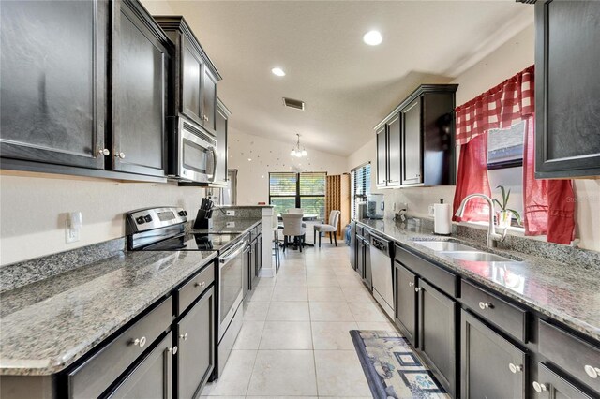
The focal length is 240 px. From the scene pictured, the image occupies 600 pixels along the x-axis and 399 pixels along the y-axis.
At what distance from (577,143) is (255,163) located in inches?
261

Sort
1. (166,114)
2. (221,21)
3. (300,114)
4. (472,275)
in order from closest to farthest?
(472,275), (166,114), (221,21), (300,114)

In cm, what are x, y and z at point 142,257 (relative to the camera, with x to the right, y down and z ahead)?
(-94, 34, 146)

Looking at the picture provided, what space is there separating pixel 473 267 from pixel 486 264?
4.7 inches

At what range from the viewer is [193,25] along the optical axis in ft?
7.88

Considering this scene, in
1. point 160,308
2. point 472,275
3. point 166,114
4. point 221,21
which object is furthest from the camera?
point 221,21

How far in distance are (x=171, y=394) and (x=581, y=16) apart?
7.76ft

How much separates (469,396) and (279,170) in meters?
6.34

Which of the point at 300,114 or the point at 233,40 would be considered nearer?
the point at 233,40

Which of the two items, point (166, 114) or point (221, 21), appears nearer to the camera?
point (166, 114)

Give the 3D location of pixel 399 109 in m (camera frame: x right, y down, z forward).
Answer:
(1.13, -1.02, 2.76)

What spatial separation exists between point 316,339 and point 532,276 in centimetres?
167

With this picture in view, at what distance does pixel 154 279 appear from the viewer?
1.09 meters

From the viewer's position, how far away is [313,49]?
2268mm

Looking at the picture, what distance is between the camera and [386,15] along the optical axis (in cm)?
171

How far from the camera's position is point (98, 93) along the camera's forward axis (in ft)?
3.24

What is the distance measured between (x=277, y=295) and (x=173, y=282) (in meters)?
2.31

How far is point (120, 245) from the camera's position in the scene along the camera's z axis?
1.53 m

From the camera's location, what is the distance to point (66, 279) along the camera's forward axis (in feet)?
3.50

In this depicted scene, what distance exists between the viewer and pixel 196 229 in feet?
8.73

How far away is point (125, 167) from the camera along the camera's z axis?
114 cm

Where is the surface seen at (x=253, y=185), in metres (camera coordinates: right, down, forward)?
(-1.35, -0.40, 7.12)

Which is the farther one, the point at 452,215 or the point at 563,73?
the point at 452,215
